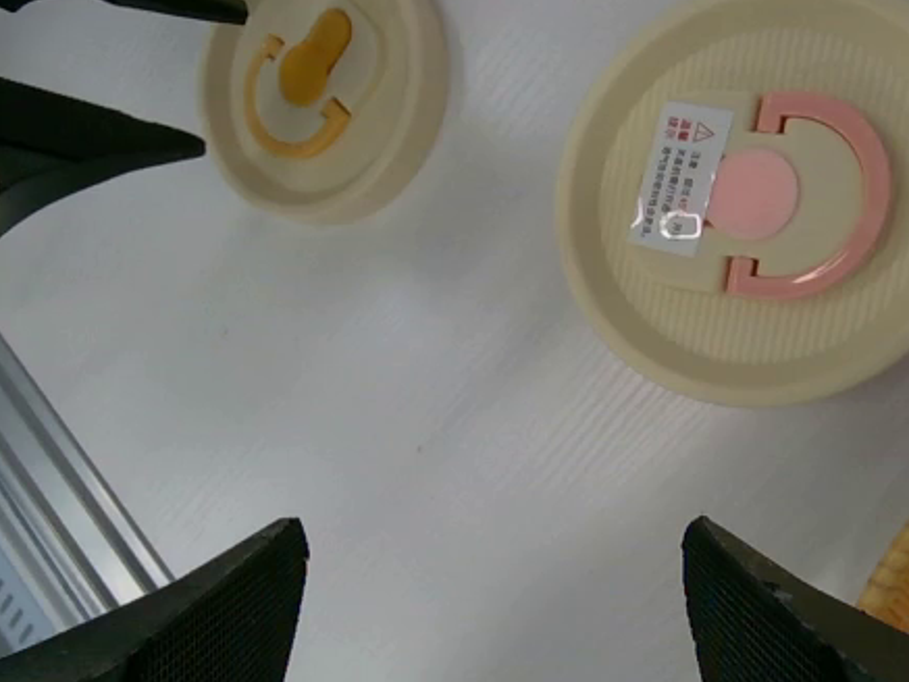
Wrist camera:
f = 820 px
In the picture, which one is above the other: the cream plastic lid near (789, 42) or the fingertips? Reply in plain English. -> In the picture, the cream plastic lid near (789, 42) is above the fingertips.
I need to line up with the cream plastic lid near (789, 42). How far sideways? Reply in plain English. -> Estimate: 78 mm right.
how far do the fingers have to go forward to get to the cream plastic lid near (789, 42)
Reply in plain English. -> Around 135 mm forward.
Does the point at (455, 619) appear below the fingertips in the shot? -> Yes.
